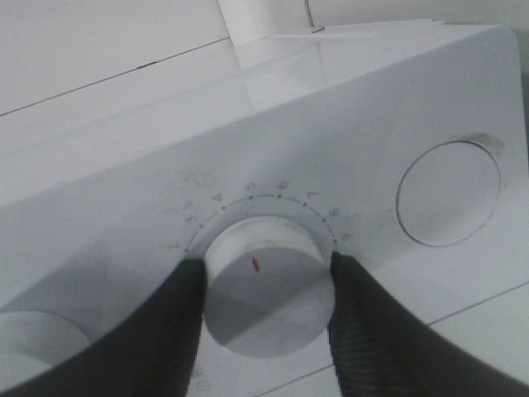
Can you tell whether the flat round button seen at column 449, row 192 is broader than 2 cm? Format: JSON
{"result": true}
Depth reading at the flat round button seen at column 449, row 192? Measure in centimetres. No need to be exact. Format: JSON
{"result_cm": 13}
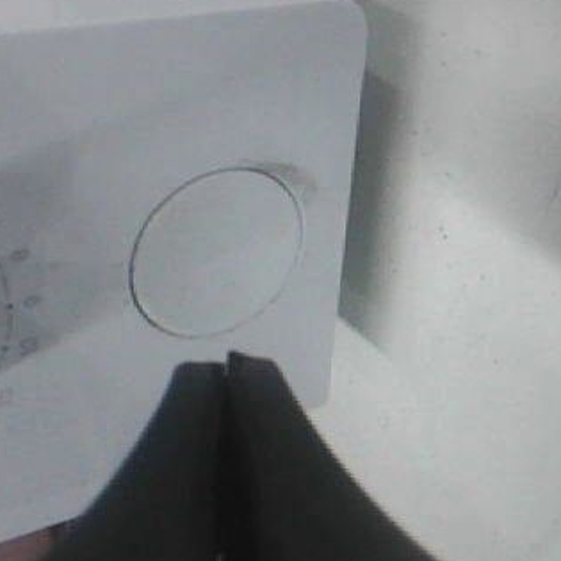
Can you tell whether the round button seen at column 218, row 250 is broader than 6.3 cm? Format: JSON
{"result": false}
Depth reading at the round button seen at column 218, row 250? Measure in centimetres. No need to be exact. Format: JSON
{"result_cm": 17}
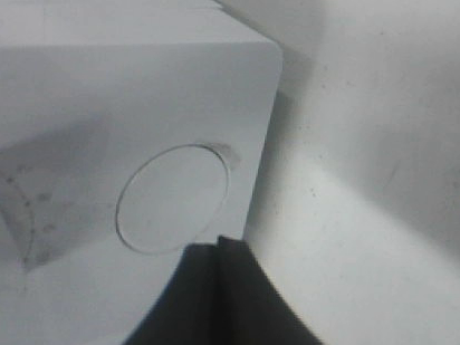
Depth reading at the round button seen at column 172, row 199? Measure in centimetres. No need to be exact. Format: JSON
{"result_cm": 15}
